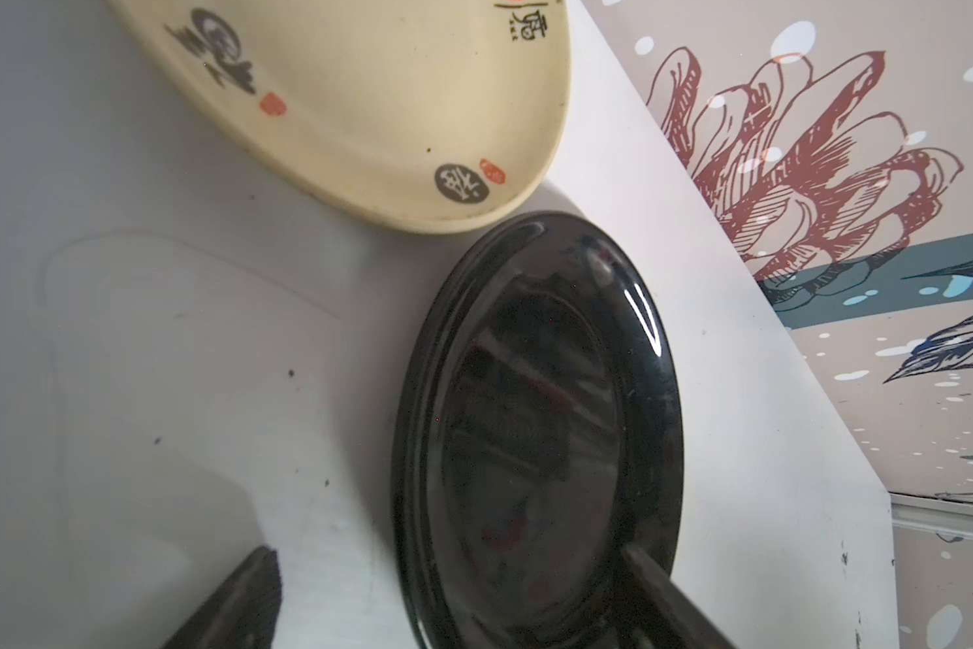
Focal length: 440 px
Estimate the gripper-frame move that brings the fingertips to the cream-yellow plate at <373, 57>. left 1.8 centimetres, up 9.3 centimetres and forward 8.6 centimetres
